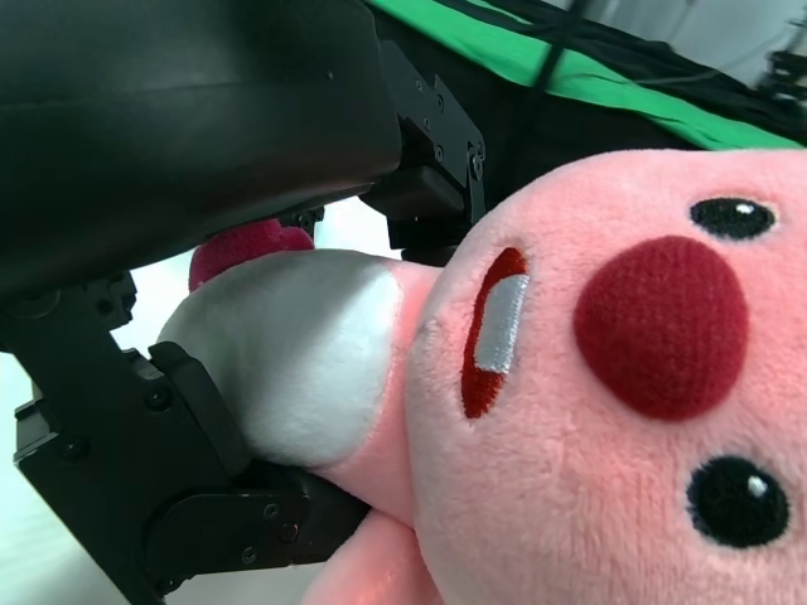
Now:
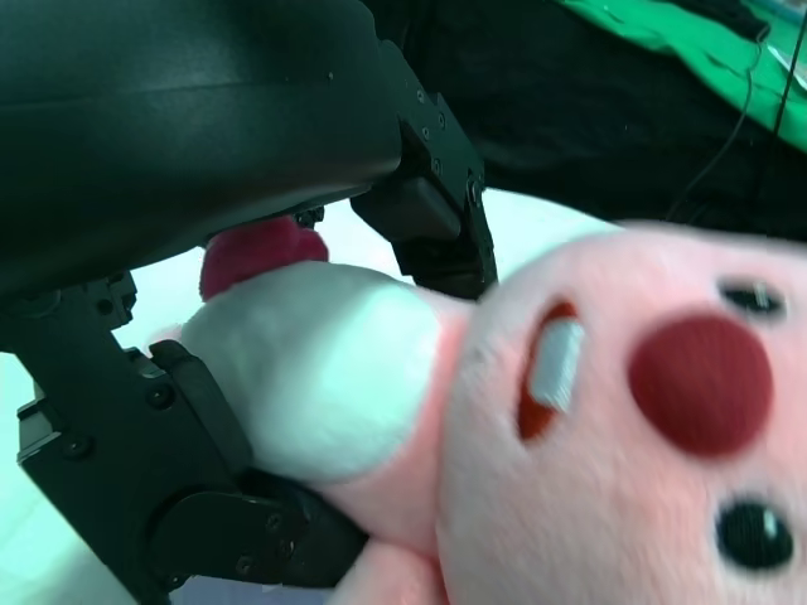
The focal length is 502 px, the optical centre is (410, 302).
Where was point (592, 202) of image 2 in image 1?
hidden
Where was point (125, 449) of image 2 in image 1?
on the gripper
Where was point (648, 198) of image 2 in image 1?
hidden
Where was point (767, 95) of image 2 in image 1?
out of view
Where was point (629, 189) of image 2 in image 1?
hidden
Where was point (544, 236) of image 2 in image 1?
hidden
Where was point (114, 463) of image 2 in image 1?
on the gripper
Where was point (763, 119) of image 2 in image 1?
out of view
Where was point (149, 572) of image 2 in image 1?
on the gripper
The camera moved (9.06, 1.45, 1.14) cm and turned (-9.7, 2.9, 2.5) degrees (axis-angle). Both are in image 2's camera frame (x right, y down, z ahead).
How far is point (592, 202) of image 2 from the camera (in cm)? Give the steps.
Match in image 1: hidden, so can't triangulate
Depth ≈ 72.6 cm
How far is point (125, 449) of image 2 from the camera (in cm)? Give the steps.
Match in image 1: it moves with the camera, so can't triangulate
Depth ≈ 7.8 cm
